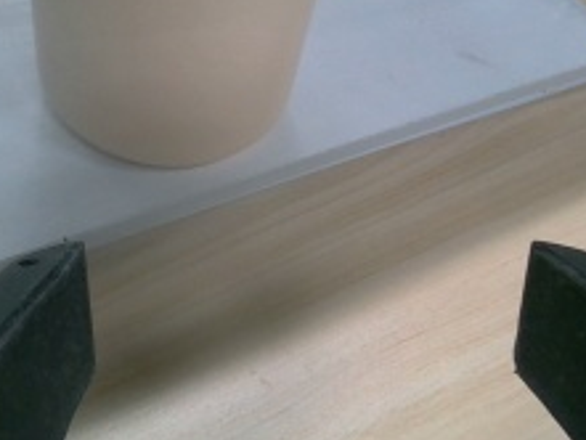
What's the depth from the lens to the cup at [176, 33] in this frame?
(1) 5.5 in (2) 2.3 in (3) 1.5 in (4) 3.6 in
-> (1) 5.5 in
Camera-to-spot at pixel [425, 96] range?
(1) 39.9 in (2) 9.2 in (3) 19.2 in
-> (2) 9.2 in
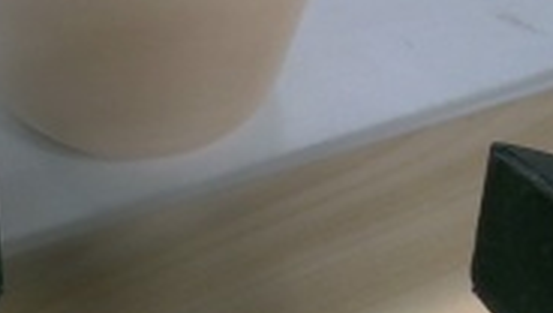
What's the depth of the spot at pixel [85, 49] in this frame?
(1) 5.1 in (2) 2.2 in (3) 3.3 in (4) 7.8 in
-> (1) 5.1 in
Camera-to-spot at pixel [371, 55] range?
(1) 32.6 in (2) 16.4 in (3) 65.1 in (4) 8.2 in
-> (4) 8.2 in
